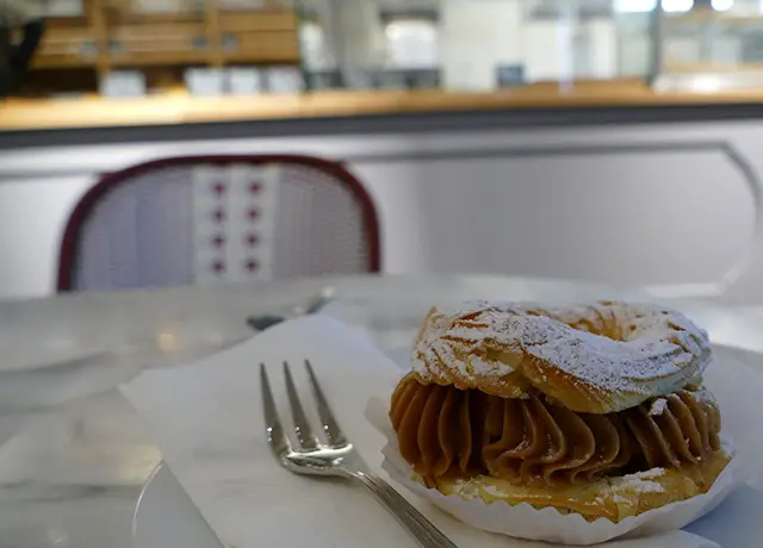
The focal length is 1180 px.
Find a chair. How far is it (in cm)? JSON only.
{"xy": [219, 224], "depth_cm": 157.5}
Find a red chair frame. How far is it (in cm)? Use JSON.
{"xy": [217, 161], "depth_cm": 159.9}
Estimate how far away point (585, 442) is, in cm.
68.1
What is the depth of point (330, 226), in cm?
158.1
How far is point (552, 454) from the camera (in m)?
0.677
